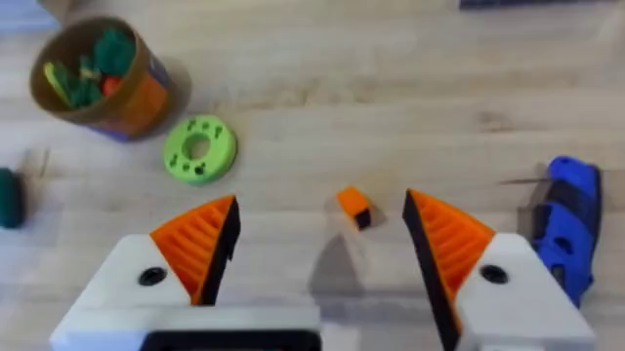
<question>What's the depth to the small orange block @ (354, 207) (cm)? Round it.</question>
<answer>The small orange block @ (354, 207) sits about 32 cm away.</answer>
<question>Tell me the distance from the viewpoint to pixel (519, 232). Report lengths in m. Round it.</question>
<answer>About 0.37 m from the camera.</answer>
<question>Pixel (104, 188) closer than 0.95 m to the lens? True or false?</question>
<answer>true</answer>
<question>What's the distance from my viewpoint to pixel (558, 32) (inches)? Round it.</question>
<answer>Pixel (558, 32) sits about 17 in away.</answer>
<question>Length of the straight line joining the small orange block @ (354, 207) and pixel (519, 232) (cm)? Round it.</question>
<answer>approx 18 cm</answer>
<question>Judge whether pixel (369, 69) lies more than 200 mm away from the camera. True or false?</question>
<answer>true</answer>
